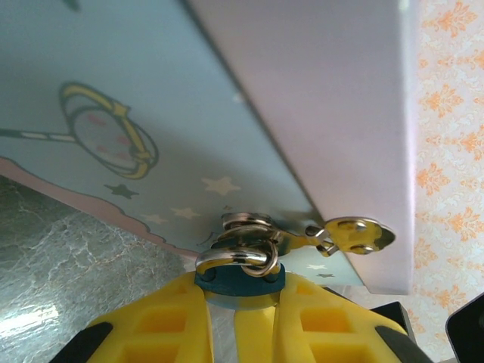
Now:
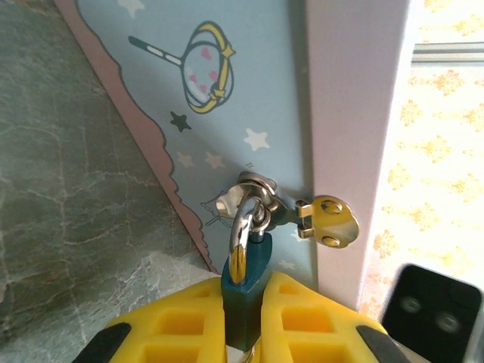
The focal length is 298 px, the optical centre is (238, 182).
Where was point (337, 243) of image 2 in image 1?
moved
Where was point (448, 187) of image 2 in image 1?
out of view
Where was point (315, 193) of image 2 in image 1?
moved
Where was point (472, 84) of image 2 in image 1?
out of view
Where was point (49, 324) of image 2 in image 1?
out of view
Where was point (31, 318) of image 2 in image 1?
out of view
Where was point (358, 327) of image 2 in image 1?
on the gripper
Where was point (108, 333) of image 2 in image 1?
on the gripper
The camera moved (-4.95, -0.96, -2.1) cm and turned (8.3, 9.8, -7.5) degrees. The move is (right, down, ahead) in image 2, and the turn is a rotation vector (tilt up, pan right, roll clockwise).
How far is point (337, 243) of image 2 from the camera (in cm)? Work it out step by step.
Same point in image 1: it moved, so can't triangulate
Depth ≈ 7.8 cm
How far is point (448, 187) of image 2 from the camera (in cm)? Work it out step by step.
Same point in image 1: out of view, so can't triangulate
Depth ≈ 58.2 cm
